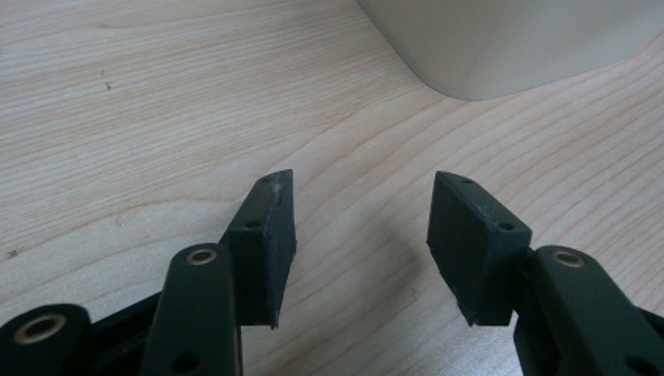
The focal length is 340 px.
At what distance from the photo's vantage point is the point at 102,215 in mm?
111

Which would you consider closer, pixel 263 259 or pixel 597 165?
pixel 263 259

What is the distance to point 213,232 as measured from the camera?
11.1 cm

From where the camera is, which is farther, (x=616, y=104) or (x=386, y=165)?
(x=616, y=104)

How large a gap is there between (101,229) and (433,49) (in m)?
0.140

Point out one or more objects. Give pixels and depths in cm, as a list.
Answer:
- square tub [501, 47]: 12.6 cm

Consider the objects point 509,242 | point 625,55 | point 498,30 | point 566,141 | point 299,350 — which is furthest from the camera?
point 625,55

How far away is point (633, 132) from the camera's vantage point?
0.495ft

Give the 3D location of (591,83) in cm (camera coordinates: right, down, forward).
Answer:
(12.6, -5.1, 16.4)

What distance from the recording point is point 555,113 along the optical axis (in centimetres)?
15.2

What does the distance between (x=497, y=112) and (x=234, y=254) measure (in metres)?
0.131

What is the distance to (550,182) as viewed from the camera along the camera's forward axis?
133mm

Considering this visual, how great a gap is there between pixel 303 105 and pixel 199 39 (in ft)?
0.198

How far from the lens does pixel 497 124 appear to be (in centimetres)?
14.5

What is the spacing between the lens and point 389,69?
155 mm

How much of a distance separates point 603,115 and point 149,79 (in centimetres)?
20.1

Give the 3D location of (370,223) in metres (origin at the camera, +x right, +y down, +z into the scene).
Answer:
(0.013, 0.012, 0.118)

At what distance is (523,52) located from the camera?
130 millimetres
